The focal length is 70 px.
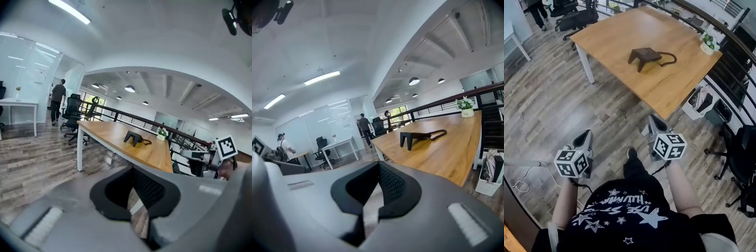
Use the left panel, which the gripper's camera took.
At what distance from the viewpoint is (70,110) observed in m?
2.239

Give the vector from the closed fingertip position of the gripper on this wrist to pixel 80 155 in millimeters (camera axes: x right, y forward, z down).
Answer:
(-614, 762, 327)

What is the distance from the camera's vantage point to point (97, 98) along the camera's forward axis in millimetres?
1737

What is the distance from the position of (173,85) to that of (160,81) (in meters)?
0.853

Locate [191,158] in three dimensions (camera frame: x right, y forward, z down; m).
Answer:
(0.231, 0.198, 0.115)

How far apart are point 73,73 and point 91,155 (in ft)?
10.214

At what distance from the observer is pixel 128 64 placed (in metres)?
1.627

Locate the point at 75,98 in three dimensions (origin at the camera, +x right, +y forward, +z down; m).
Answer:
(-1.761, 2.264, -0.954)

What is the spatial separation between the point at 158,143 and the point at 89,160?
46.53 inches

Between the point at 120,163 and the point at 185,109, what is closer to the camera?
the point at 120,163

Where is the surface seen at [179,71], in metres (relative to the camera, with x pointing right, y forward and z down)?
(1.056, 1.094, -1.122)

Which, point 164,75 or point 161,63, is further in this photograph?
point 164,75

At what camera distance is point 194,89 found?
2.962 metres

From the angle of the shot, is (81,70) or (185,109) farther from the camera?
(185,109)

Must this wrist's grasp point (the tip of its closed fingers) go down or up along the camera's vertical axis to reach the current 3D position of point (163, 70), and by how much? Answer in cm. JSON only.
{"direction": "up", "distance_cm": 128.2}

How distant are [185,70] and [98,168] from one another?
8.090 feet

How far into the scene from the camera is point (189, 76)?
1041mm

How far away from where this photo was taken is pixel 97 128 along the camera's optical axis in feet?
2.455

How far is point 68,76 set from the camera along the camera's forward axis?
2.197 meters

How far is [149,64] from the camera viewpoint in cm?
137.7

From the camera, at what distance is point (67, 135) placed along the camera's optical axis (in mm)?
1707

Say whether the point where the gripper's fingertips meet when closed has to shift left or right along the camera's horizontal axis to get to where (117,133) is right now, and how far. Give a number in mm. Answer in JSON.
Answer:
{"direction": "left", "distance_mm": 107}

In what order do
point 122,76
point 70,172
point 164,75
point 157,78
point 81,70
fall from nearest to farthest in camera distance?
point 70,172 < point 81,70 < point 164,75 < point 157,78 < point 122,76

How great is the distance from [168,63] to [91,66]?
106.89 inches

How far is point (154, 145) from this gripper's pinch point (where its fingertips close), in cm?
71.4

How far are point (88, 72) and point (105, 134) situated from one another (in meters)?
3.160

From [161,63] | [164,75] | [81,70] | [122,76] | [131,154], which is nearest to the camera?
[131,154]
